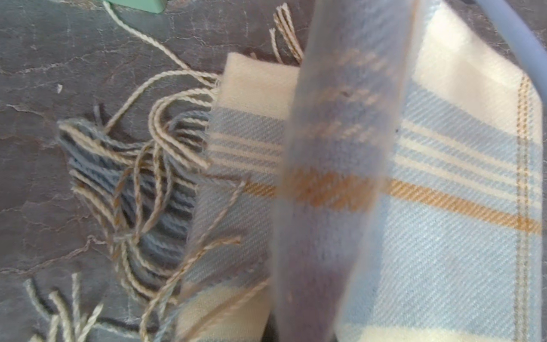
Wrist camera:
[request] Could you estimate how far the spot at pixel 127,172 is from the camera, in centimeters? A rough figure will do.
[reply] 21
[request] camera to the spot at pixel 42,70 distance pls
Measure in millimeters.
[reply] 214
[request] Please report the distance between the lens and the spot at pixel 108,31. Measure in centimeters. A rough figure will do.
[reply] 22
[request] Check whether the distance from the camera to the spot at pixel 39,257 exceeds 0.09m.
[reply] Yes
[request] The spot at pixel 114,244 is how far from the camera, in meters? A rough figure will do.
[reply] 0.20
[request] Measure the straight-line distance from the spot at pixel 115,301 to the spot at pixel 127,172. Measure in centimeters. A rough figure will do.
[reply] 8
